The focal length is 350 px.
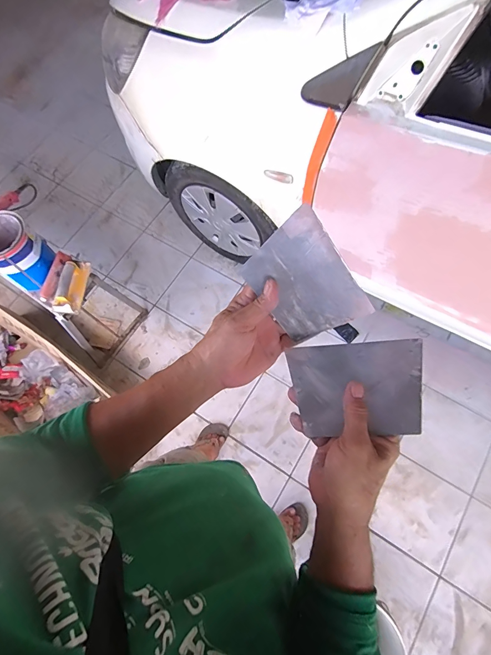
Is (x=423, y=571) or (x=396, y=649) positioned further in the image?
(x=423, y=571)

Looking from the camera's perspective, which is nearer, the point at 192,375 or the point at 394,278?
the point at 192,375

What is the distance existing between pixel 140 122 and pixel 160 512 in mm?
1262

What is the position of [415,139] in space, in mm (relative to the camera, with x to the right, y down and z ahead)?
(359, -397, 738)

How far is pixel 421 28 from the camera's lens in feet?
2.058

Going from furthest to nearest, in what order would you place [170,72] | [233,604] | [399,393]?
[170,72], [399,393], [233,604]

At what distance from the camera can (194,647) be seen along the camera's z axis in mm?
239

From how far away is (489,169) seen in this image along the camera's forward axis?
70.8 cm

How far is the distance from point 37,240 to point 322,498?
1.133 meters

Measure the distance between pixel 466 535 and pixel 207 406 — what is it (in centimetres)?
107.0

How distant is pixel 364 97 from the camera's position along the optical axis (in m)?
0.753

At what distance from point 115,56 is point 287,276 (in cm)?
113.8

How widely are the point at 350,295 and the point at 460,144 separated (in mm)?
570

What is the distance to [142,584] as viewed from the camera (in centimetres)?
24.8

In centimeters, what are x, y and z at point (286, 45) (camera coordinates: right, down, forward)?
(8.9, -61.7, 76.6)

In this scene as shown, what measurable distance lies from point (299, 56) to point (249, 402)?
114.8cm

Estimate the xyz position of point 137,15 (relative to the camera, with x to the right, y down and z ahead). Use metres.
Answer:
(-0.299, -0.866, 0.971)

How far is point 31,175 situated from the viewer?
205.5 centimetres

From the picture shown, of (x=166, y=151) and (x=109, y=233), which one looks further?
(x=109, y=233)

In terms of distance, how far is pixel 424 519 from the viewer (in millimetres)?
1278

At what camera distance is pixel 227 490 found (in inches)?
15.98

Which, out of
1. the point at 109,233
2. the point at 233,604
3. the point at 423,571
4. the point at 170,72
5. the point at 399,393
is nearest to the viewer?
the point at 233,604

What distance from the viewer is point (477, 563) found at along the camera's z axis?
3.997 feet
